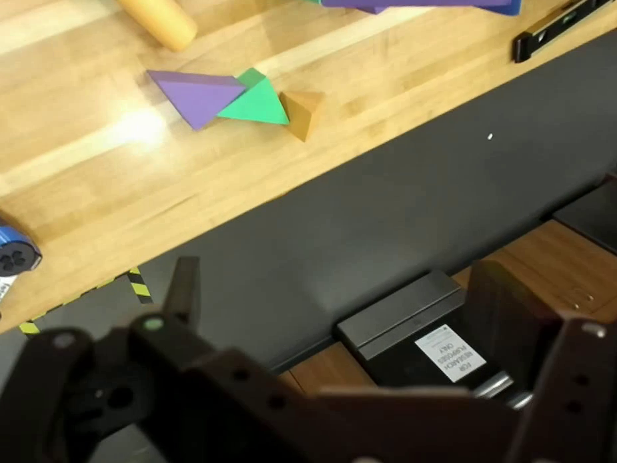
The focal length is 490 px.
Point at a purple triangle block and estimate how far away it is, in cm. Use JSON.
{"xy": [199, 96], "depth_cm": 51.7}
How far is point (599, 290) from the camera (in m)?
2.56
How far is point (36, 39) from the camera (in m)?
0.45
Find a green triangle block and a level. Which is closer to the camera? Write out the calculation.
Green triangle block: at (257, 101), depth ≈ 55.0 cm
Level: at (565, 23), depth ≈ 75.4 cm
Depths: 55.0 < 75.4
Closer: green triangle block
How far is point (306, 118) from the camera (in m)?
0.56
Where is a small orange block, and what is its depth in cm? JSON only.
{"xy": [302, 111], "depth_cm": 56.5}
